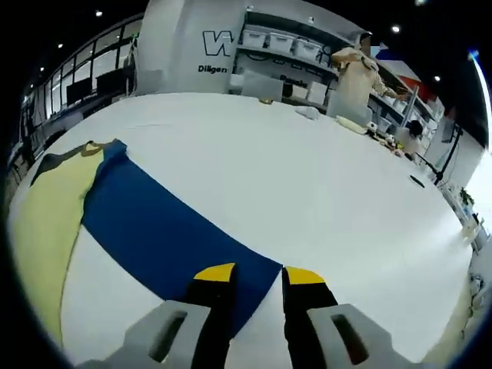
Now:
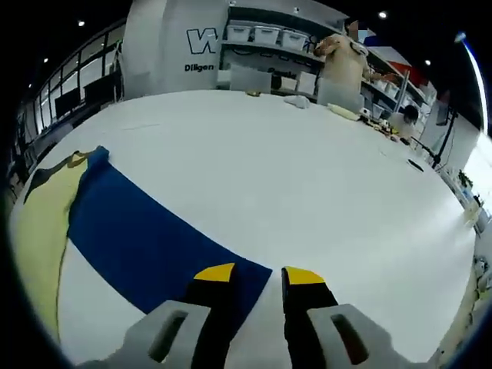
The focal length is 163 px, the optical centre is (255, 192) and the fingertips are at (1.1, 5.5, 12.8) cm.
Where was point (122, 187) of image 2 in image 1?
[141, 182]
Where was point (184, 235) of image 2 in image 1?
[204, 231]
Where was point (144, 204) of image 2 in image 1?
[164, 199]
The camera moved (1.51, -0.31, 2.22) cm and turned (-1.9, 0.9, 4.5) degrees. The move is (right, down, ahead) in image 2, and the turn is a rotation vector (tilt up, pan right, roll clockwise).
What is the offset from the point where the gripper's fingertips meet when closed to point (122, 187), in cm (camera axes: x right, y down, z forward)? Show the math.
Same point in image 1: (141, 182)
Lens distortion: too large to triangulate
Estimated depth ≈ 17.5 cm
Right of the camera ≈ -19.0 cm
Down from the camera ≈ -0.7 cm
Offset = (right, down, depth) - fingertips = (-19.0, -0.7, 17.5) - (1.1, 5.5, 12.8) = (-20.1, -6.2, 4.7) cm
Between the fingers? no
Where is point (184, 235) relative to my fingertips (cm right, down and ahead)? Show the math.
Same point in image 1: (204, 231)
Lens distortion: too large to triangulate
Estimated depth ≈ 14.6 cm
Right of the camera ≈ -7.1 cm
Down from the camera ≈ 4.3 cm
Offset = (right, down, depth) - fingertips = (-7.1, 4.3, 14.6) - (1.1, 5.5, 12.8) = (-8.2, -1.2, 1.8) cm
Between the fingers? no
